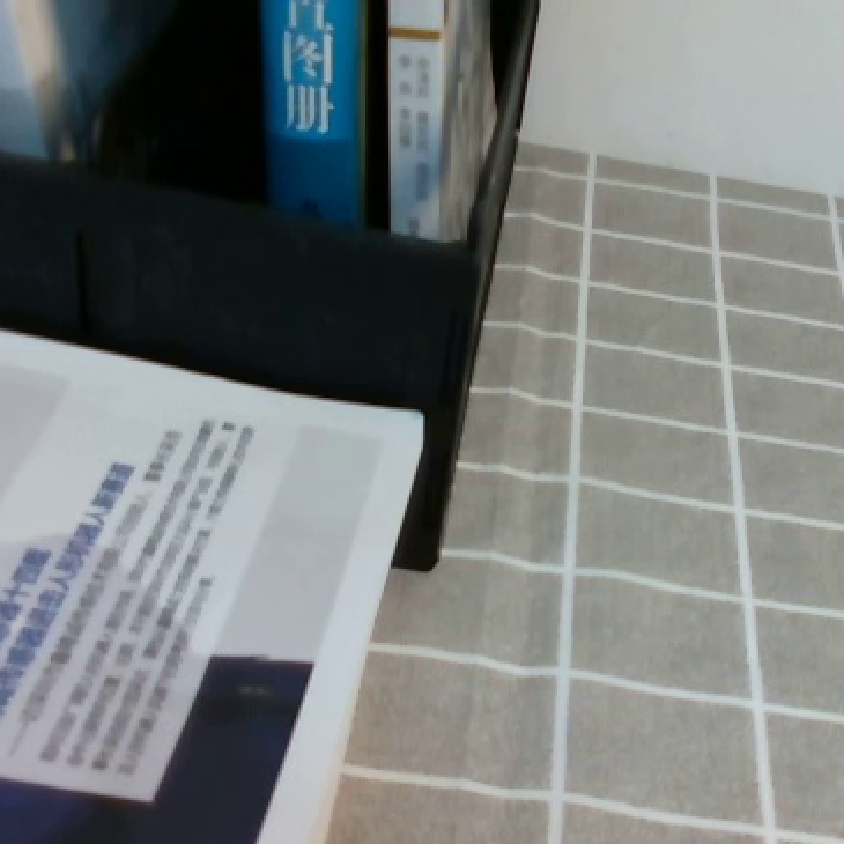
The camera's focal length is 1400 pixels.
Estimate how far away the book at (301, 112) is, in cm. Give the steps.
True span ≈ 2.3 cm
Edges: (267, 112), (364, 112)
Span in pixels = 364 − 267 = 97 px
Depth = focal length × true span / span in pixels = 1400 × 2.3 / 97 = 33.2 cm
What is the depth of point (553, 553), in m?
0.38
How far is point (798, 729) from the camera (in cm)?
34.9
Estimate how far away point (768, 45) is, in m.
0.55
